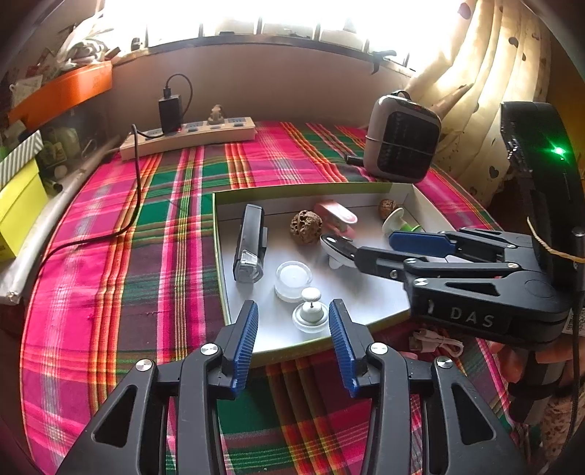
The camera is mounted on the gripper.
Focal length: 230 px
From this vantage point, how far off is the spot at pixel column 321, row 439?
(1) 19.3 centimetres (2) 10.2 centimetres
2
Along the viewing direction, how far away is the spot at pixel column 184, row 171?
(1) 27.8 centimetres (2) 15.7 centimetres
1
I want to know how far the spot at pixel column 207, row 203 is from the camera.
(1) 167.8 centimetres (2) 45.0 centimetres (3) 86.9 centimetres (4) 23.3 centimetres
4
